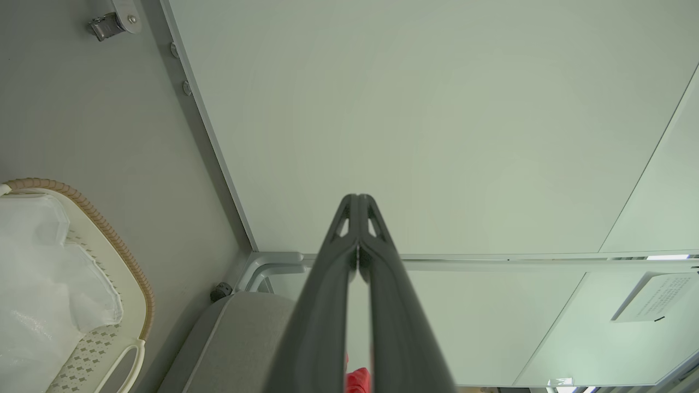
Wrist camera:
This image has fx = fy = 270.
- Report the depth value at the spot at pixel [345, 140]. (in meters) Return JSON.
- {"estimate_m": 0.690}
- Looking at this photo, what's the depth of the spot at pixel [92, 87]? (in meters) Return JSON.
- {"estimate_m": 0.466}
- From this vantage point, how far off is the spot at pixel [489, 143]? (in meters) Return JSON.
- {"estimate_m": 0.642}
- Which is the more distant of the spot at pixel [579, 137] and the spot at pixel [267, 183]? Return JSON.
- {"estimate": "spot at pixel [267, 183]"}
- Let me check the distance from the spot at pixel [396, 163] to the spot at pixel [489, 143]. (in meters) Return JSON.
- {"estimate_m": 0.229}
